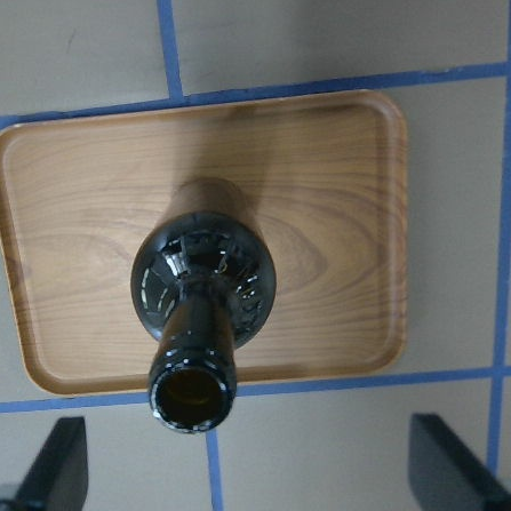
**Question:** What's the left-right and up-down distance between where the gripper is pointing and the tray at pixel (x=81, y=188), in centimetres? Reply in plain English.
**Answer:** Move 10.5 cm to the left and 7.0 cm up to align with the tray.

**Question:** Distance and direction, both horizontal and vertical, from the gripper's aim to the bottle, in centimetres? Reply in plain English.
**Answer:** I'd say 1.2 cm to the left and 3.3 cm up.

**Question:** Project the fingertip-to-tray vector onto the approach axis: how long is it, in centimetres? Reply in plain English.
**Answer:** 25.1 cm along the approach axis.

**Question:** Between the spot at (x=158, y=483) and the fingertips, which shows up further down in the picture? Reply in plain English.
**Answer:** The spot at (x=158, y=483) is further down in the picture.

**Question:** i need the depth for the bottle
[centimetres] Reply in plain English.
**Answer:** Roughly 23.0 cm from the viewpoint.

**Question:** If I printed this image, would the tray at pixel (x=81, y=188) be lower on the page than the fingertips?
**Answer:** No.

